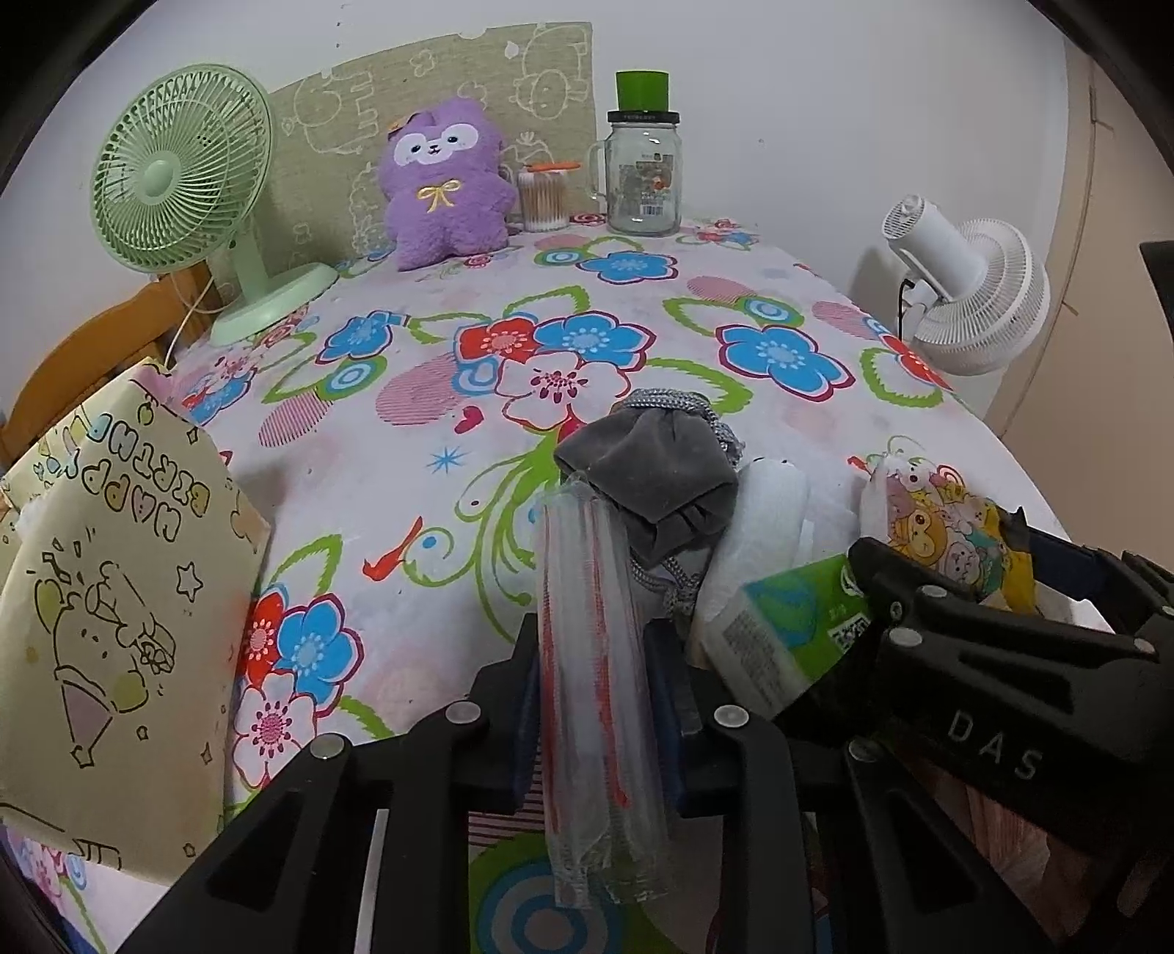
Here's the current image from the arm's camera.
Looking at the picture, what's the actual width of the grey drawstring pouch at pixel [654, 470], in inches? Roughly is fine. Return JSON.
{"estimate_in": 2}
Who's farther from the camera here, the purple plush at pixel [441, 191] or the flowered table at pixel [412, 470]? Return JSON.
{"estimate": "purple plush"}
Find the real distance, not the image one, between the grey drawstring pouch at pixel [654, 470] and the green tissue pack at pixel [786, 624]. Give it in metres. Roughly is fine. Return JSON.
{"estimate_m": 0.06}
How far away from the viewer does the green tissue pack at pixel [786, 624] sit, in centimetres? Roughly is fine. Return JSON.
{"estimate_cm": 10}
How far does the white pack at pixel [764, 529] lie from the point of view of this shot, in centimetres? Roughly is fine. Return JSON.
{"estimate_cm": 13}
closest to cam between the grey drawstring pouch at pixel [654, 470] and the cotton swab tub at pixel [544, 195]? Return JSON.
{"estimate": "grey drawstring pouch"}
